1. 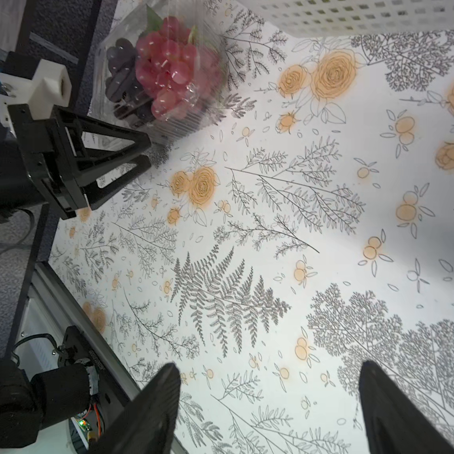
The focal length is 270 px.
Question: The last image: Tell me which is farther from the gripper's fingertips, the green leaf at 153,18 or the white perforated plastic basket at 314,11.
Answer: The green leaf

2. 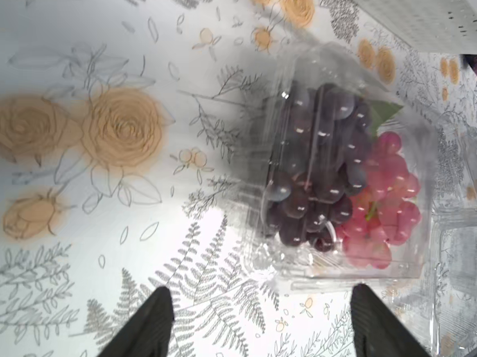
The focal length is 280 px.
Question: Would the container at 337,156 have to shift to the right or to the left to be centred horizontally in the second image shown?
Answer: Left

